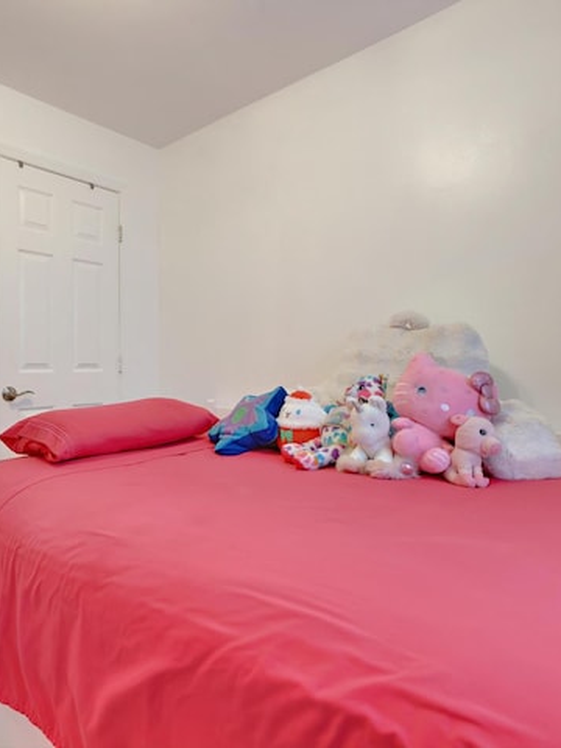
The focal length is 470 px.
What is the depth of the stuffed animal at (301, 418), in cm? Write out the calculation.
Opposite edges: (299, 388), (299, 444)
True size ≈ 19.1 cm
Size in pixels = 444 - 388 = 56 px
Depth = focal length * true size / size in pixels = 470 * 19.1 / 56 = 160.3 cm
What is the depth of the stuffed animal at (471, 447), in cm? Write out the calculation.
Opposite edges: (471, 415), (472, 488)
True size ≈ 19.4 cm
Size in pixels = sqrt((472 - 471)^2 + (488 - 415)^2) = 73 px
Depth = focal length * true size / size in pixels = 470 * 19.4 / 73 = 124.9 cm
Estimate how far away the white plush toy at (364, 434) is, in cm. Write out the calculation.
Opposite edges: (372, 396), (372, 473)
True size ≈ 22.3 cm
Size in pixels = 473 - 396 = 77 px
Depth = focal length * true size / size in pixels = 470 * 22.3 / 77 = 136.1 cm
